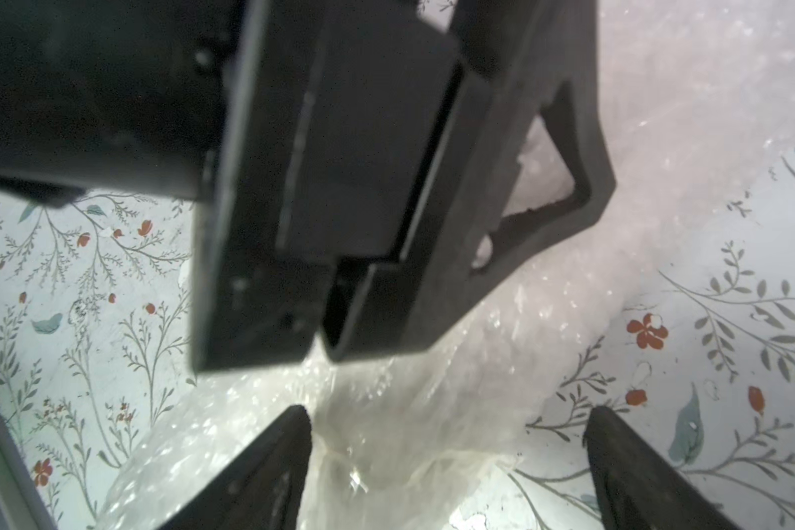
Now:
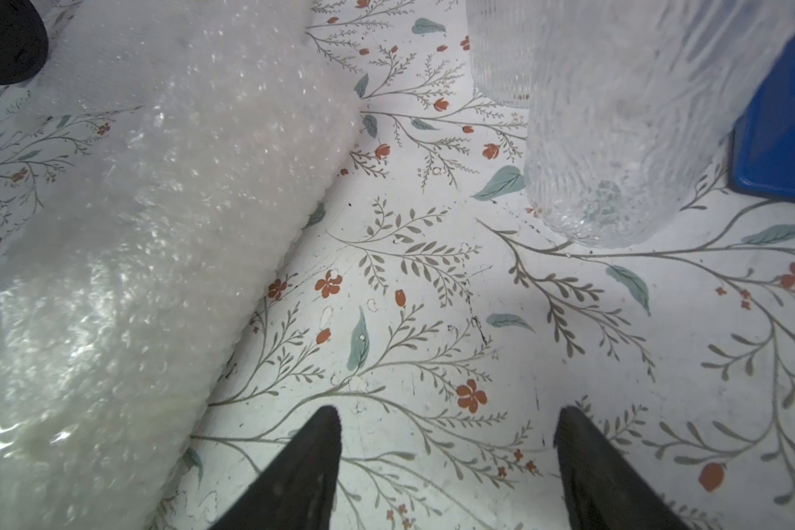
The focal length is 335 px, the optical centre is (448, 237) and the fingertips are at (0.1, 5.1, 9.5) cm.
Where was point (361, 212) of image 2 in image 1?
[703, 253]
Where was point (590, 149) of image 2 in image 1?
out of view
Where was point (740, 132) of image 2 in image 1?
out of view
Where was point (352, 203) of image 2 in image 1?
[690, 235]
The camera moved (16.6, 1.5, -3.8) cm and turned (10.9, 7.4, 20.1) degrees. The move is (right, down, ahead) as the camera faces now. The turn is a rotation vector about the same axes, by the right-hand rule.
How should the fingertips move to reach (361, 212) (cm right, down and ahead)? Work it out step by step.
In image 1: (703, 253)
Lens distortion: small
With the camera's turn undone = (703, 253) rotated by (-10.9, -7.4, -20.1) degrees = (643, 237)
Parallax in x = 643 - 361 = 282 px
Pixels from centre = 643 - 448 = 195 px
Depth = (focal length * move right - pixels from centre * move ahead) / parallax = (335 * 16.6 - 195 * (-3.8)) / 282 = (5561 - (-741)) / 282 = 6302 / 282 = 22.3 cm
Right of the camera = (x - centre x) * depth / focal length = (361 - 448) * 22.3 / 335 = -5.8 cm
Down from the camera = (y - centre y) * depth / focal length = (212 - 237) * 22.3 / 335 = -1.7 cm
From the fingertips = (right, down, depth) - fingertips = (-5.8, -1.7, 22.3) - (0.1, 5.1, 9.5) = (-5.9, -6.8, 12.8) cm
Between the fingers? no
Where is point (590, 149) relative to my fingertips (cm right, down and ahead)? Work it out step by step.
In image 1: out of view, so can't triangulate
Estimated depth ~ 12.2 cm
Right of the camera ~ 5.2 cm
Down from the camera ~ -3.0 cm
From the fingertips = (right, down, depth) - fingertips = (5.2, -3.0, 12.2) - (0.1, 5.1, 9.5) = (5.1, -8.1, 2.7) cm
Between the fingers? no
